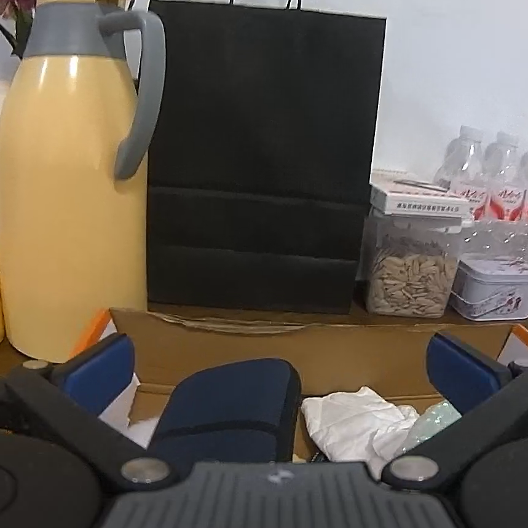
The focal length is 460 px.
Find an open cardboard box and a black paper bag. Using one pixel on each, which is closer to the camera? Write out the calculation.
Open cardboard box: at (321, 348), depth: about 33.2 cm
Black paper bag: at (266, 157), depth: about 47.6 cm
Compare the depths: 33.2 < 47.6
Answer: open cardboard box
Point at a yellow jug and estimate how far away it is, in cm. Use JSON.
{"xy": [69, 206], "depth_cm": 32.0}
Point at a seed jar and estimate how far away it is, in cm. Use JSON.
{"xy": [410, 274], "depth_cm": 50.0}
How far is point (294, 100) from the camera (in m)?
0.463
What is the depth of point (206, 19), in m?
0.443
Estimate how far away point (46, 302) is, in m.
0.331
